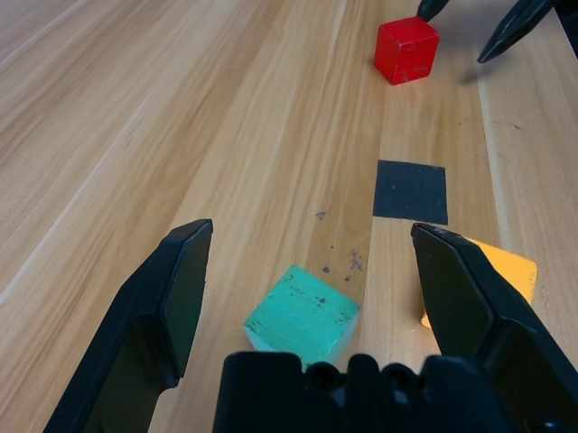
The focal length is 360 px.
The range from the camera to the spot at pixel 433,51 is 31.7 centimeters.
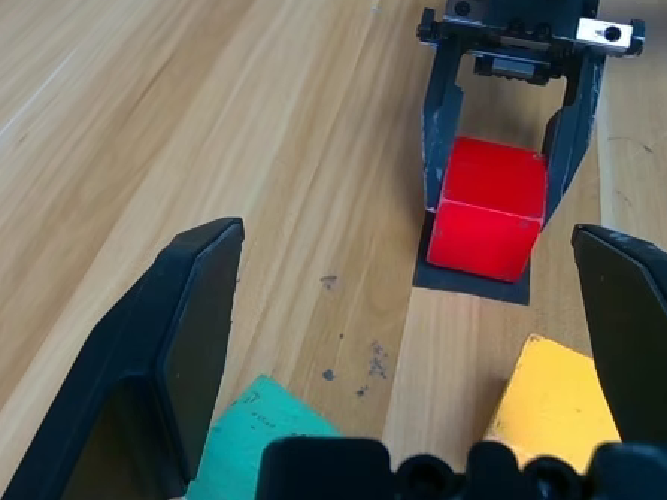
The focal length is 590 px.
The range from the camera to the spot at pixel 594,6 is 23.5 centimeters.
